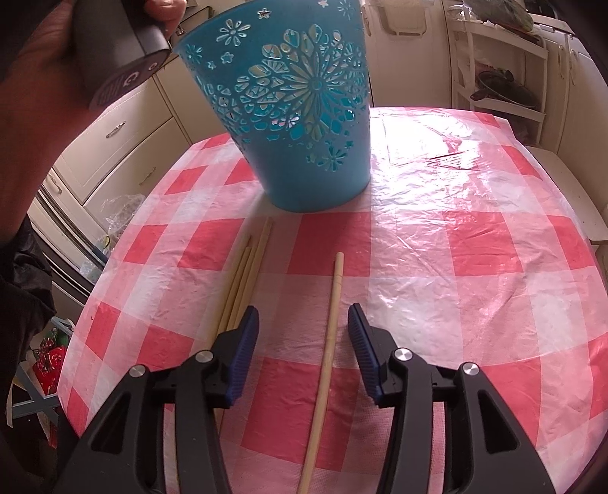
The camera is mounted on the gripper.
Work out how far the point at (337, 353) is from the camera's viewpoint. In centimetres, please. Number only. 11.5
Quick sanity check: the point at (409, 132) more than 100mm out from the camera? Yes.
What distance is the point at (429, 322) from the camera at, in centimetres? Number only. 11.0
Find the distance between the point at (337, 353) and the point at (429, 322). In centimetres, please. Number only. 5.3
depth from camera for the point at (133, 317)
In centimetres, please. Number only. 16.6
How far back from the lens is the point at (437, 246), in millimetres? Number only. 136
